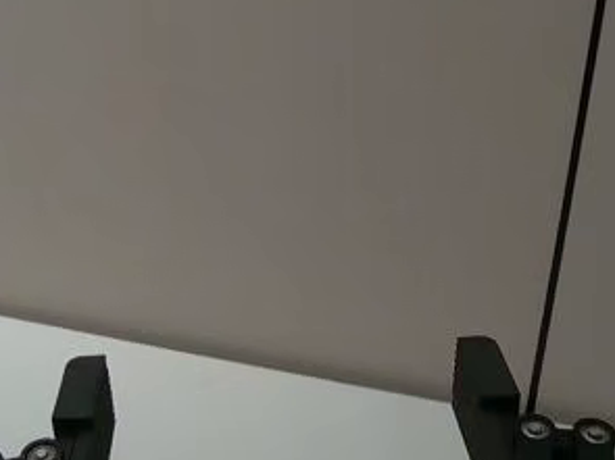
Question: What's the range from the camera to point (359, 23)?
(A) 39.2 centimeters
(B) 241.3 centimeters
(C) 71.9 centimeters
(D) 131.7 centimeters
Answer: A

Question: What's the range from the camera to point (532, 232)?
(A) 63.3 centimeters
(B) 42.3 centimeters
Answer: B

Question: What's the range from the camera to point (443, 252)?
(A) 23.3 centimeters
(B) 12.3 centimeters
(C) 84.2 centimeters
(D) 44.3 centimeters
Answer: D

